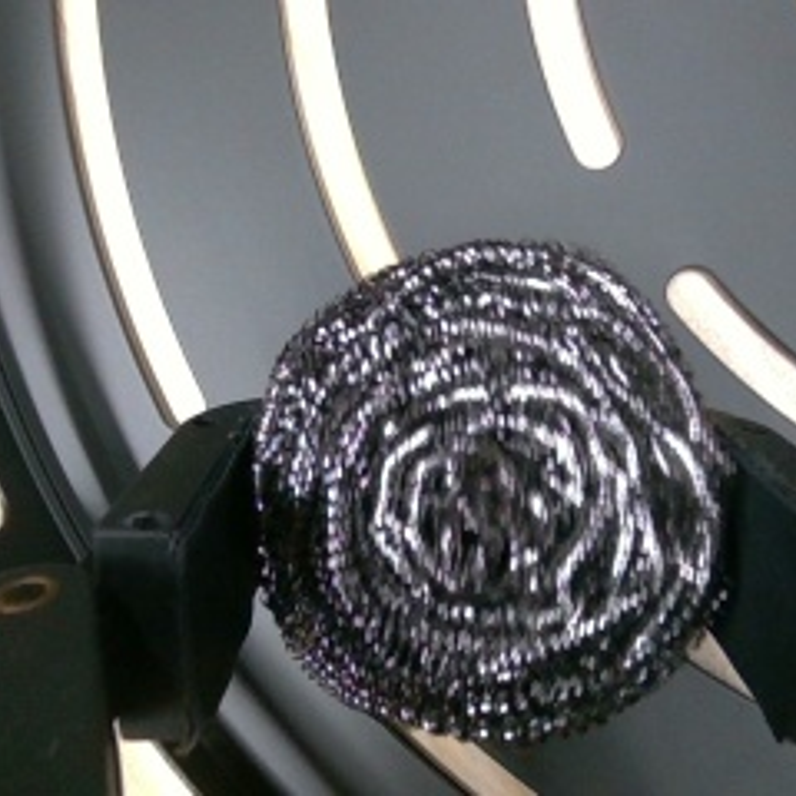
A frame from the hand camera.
| the round steel wool scourer at 492,462 - width (cm) | 4.4 |
| the round steel wool scourer at 492,462 distance from lens (cm) | 6.5 |
